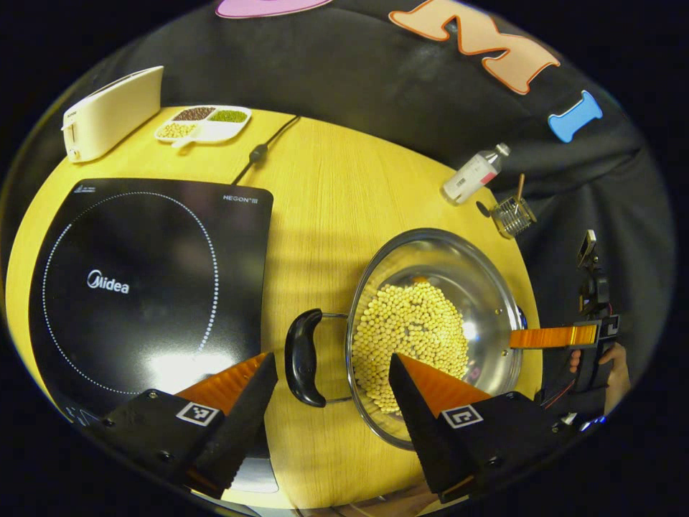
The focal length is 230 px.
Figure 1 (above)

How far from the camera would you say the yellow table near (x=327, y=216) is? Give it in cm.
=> Relative to the camera, the yellow table near (x=327, y=216) sits at a depth of 29.3 cm.
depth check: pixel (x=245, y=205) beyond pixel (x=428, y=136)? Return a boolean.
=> False
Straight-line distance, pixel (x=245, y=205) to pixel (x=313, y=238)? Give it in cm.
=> A straight line from pixel (x=245, y=205) to pixel (x=313, y=238) would be 9.2 cm long.
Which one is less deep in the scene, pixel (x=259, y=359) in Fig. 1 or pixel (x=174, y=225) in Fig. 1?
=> Out of pixel (x=259, y=359) in Fig. 1 and pixel (x=174, y=225) in Fig. 1, closest to the camera is pixel (x=259, y=359) in Fig. 1.
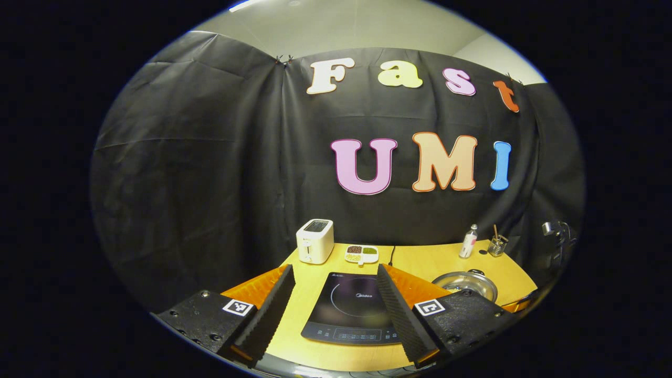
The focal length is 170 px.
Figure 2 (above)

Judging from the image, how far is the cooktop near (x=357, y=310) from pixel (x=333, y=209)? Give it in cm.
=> The direct distance between the cooktop near (x=357, y=310) and pixel (x=333, y=209) works out to 55.7 cm.
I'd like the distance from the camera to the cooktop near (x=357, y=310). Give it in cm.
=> From the viewpoint of this photo, the cooktop near (x=357, y=310) is 37.0 cm away.
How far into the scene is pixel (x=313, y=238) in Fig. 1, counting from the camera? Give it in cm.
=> Pixel (x=313, y=238) in Fig. 1 lies at roughly 26.8 cm from the camera.
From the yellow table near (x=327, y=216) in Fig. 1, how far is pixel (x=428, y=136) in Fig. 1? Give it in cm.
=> Pixel (x=428, y=136) in Fig. 1 lies at a distance from the yellow table near (x=327, y=216) in Fig. 1 of about 37.6 cm.
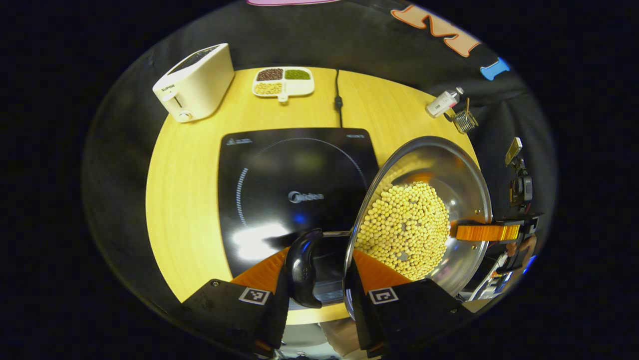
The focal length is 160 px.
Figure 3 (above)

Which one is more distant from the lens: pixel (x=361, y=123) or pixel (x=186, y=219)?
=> Of pixel (x=361, y=123) and pixel (x=186, y=219), the one sitting further away is pixel (x=361, y=123).
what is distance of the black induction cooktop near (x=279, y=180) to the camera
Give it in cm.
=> Seen from the camera, the black induction cooktop near (x=279, y=180) lies at a depth of 24.1 cm.
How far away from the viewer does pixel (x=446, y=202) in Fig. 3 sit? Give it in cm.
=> The camera sees pixel (x=446, y=202) in Fig. 3 at a depth of 19.8 cm.
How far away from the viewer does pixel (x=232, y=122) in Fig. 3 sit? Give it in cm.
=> By my estimate, pixel (x=232, y=122) in Fig. 3 is 28.3 cm from the camera.
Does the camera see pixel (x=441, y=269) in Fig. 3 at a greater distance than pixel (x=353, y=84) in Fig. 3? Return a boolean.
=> False
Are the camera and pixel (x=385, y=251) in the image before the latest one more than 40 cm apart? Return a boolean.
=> True
